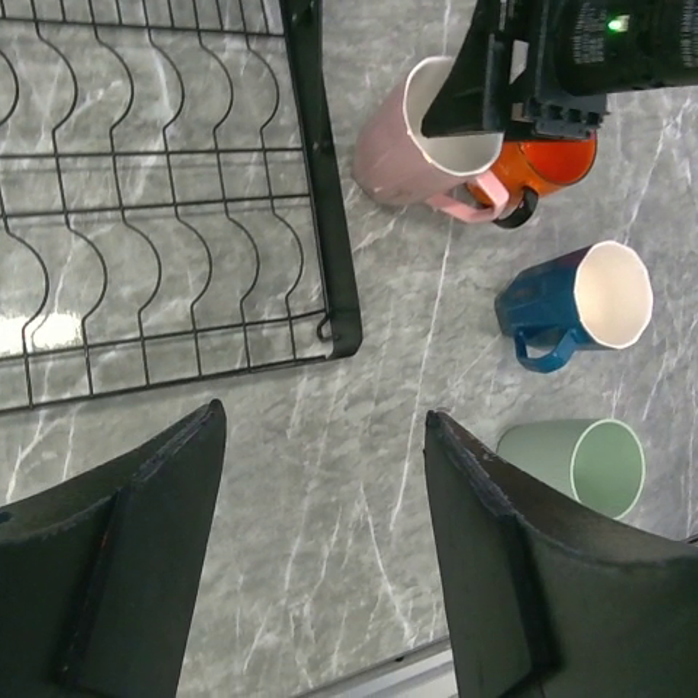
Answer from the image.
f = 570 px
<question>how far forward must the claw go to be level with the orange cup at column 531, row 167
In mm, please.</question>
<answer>316 millimetres ahead.</answer>
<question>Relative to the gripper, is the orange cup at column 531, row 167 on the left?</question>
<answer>nope</answer>
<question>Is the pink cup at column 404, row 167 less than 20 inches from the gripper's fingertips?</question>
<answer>yep</answer>
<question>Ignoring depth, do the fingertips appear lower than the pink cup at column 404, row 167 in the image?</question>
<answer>Yep.</answer>
